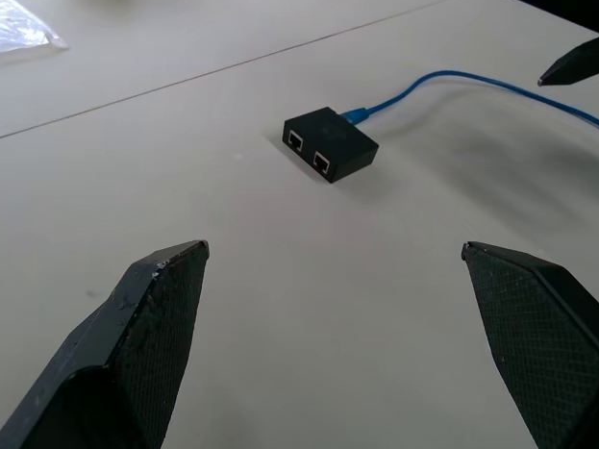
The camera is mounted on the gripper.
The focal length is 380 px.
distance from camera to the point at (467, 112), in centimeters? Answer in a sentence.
Looking through the camera, the point at (467, 112) is about 35.4 centimeters away.
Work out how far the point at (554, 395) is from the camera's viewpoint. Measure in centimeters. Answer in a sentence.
The camera sees the point at (554, 395) at a depth of 6.5 centimeters.
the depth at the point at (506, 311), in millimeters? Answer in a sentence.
The point at (506, 311) sits 81 millimeters from the camera.
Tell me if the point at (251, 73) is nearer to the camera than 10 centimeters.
No.
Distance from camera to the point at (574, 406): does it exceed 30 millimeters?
Yes.
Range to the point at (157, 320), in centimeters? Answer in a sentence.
The depth of the point at (157, 320) is 6.8 centimeters.
